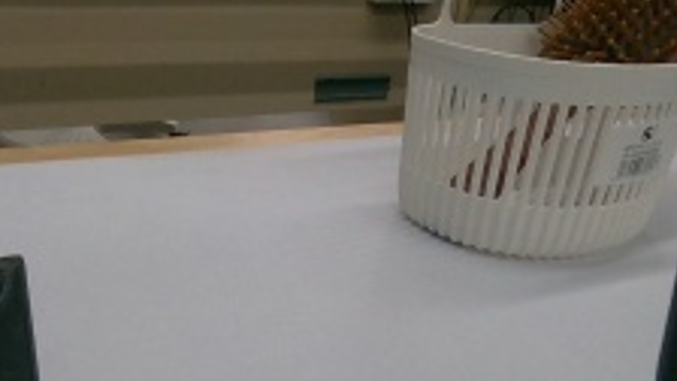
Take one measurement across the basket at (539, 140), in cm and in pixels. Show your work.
Real span ≈ 14.1 cm
Edge pixels: (411, 52), (673, 153)
Span in pixels = √((673 − 411)² + (153 − 52)²) = 281 px
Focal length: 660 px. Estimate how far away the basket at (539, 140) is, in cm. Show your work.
Distance = focal length × real span ÷ span in pixels = 660 × 14.1 ÷ 281 = 33.1 cm
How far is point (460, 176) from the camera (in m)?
0.329
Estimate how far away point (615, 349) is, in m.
0.269
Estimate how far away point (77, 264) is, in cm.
30.8
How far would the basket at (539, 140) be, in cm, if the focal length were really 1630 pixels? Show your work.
Distance = focal length × real span ÷ span in pixels = 1630 × 14.1 ÷ 281 = 81.8 cm
